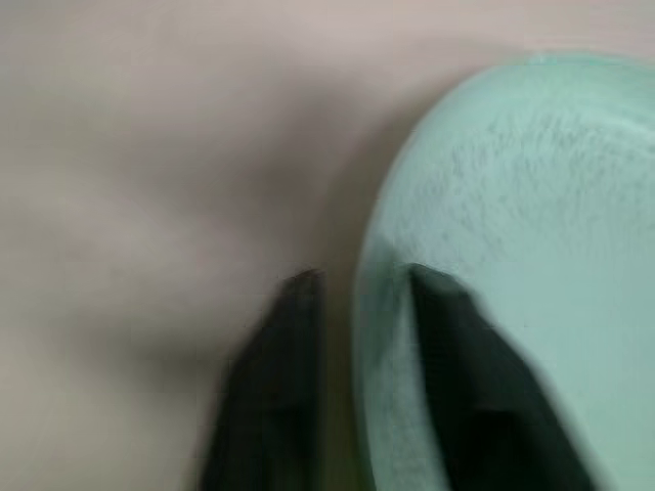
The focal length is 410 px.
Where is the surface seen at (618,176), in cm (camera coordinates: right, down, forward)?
(10.7, -2.5, 14.4)

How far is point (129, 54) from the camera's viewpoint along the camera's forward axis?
11.4 cm

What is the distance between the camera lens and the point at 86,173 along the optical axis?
0.335 feet

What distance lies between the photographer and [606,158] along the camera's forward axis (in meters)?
0.144

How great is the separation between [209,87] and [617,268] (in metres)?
0.145

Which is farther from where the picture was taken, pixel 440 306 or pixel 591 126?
pixel 591 126

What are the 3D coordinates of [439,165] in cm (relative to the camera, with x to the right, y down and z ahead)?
(3.5, -2.4, 11.9)

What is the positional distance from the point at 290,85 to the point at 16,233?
84mm

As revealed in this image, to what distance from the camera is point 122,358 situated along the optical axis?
0.300 ft

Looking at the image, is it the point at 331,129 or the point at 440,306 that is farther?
the point at 331,129

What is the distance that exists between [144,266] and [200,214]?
1.9cm

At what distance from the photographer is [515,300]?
0.396ft

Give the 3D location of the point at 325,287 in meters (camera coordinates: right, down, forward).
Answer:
(0.001, 0.011, 0.101)

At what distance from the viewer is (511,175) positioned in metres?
0.130

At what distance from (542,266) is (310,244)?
7.6 centimetres

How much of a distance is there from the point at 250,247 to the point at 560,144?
0.369 feet

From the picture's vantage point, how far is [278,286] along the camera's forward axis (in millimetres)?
104

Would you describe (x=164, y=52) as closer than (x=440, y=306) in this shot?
No

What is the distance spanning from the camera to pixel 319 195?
115 millimetres

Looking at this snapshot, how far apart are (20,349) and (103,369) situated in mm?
18

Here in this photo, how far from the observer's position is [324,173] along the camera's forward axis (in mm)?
118
